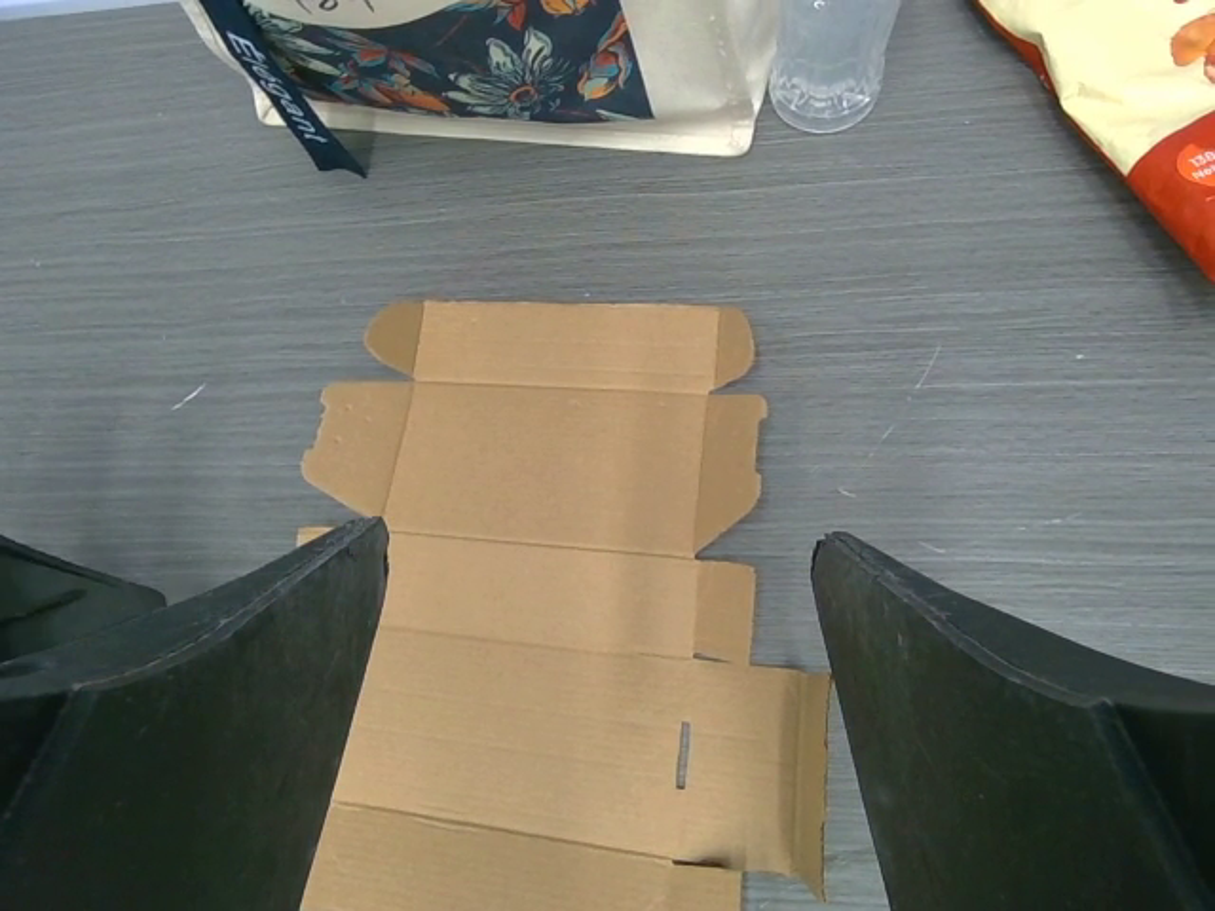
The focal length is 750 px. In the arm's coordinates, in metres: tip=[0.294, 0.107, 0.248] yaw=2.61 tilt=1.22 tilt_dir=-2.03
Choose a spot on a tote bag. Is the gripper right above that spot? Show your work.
Tote bag: pixel (617, 74)
Going straight down, the gripper lands at: (694, 645)
Error right in the image ≈ -0.026 m
Error up in the image ≈ 0.290 m
Image right, in the arm's axes = (cos(yaw), sin(yaw)) = (cos(2.61), sin(2.61)) = (-0.862, 0.507)
Image up, in the arm's axes = (-sin(yaw), cos(yaw)) = (-0.507, -0.862)
Move = error right × image right + error up × image up = -0.026 × (-0.862, 0.507) + 0.290 × (-0.507, -0.862) = (-0.125, -0.263) m
New position = tip + move = (0.294, 0.107) + (-0.125, -0.263) = (0.169, -0.156) m
Length of the move = √((-0.125)² + (-0.263)²) = 0.291 m
Lined up (within 0.02 m)? 0.291 ≥ 0.02, so no
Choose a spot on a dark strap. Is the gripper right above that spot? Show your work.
Dark strap: pixel (262, 67)
Going straight down, the gripper lands at: (694, 645)
Error right in the image ≈ -0.213 m
Error up in the image ≈ 0.293 m
Image right, in the arm's axes = (cos(yaw), sin(yaw)) = (cos(2.61), sin(2.61)) = (-0.862, 0.507)
Image up, in the arm's axes = (-sin(yaw), cos(yaw)) = (-0.507, -0.862)
Move = error right × image right + error up × image up = -0.213 × (-0.862, 0.507) + 0.293 × (-0.507, -0.862) = (0.035, -0.361) m
New position = tip + move = (0.294, 0.107) + (0.035, -0.361) = (0.329, -0.254) m
Length of the move = √(0.035² + (-0.361)²) = 0.363 m
Lined up (within 0.02 m)? 0.363 ≥ 0.02, so no
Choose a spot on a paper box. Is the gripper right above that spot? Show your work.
Paper box: pixel (572, 741)
Going straight down, the gripper lands at: (694, 645)
Error right in the image ≈ -0.060 m
Error up in the image ≈ -0.044 m
Image right, in the arm's axes = (cos(yaw), sin(yaw)) = (cos(2.61), sin(2.61)) = (-0.862, 0.507)
Image up, in the arm's axes = (-sin(yaw), cos(yaw)) = (-0.507, -0.862)
Move = error right × image right + error up × image up = -0.060 × (-0.862, 0.507) + (-0.044) × (-0.507, -0.862) = (0.074, 0.008) m
New position = tip + move = (0.294, 0.107) + (0.074, 0.008) = (0.368, 0.115) m
Length of the move = √(0.074² + 0.008²) = 0.074 m
Lined up (within 0.02 m)? 0.074 ≥ 0.02, so no
